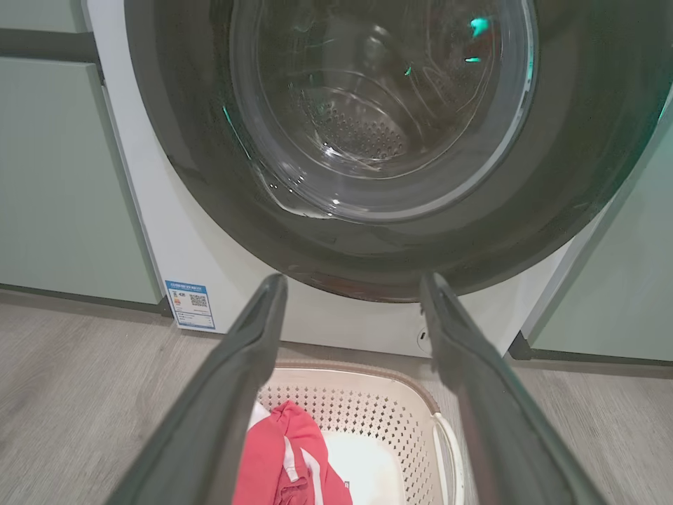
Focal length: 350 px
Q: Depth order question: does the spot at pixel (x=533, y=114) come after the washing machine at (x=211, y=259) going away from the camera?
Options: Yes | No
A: No
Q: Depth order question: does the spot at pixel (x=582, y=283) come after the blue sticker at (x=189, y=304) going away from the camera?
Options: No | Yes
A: No
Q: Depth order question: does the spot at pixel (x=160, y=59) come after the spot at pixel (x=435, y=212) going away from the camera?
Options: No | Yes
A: No
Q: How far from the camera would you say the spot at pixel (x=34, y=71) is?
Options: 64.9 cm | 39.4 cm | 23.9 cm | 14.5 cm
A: 39.4 cm
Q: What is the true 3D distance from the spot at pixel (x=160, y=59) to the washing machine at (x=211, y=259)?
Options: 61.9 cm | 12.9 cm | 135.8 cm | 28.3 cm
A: 28.3 cm
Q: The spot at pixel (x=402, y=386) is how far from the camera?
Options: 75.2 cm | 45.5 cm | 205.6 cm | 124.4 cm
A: 45.5 cm
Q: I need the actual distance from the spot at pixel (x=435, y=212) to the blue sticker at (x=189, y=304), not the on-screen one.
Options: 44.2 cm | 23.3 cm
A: 44.2 cm
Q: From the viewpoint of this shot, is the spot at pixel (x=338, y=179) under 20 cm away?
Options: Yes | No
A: No
